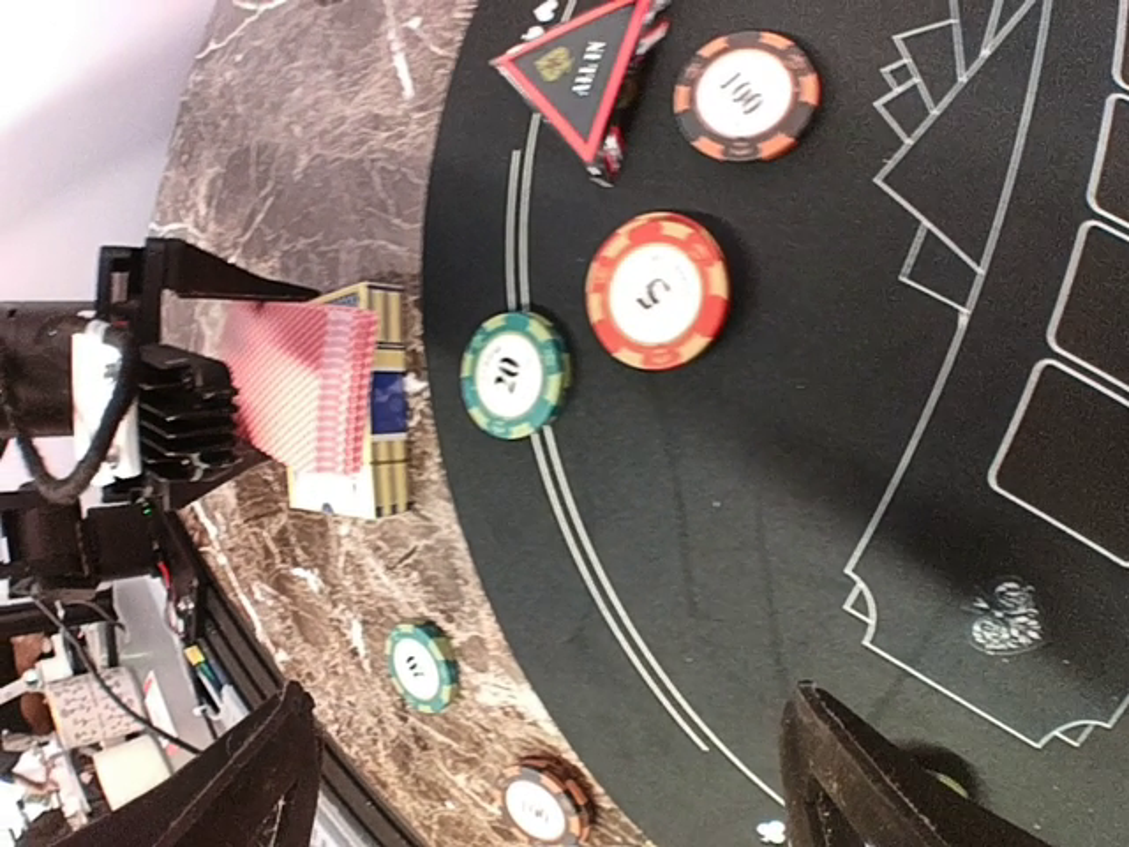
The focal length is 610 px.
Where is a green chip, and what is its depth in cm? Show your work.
Position in the image: (515, 374)
Edge pixels: (515, 313), (515, 438)
Span in the image = 438 - 313 = 125 px
Actual span ≈ 3.9 cm
Distance = focal length × actual span / span in the image = 610 × 3.9 / 125 = 19.0 cm
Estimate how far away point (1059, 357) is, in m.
0.102
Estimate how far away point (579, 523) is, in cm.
18.4
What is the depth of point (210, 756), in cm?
6.8
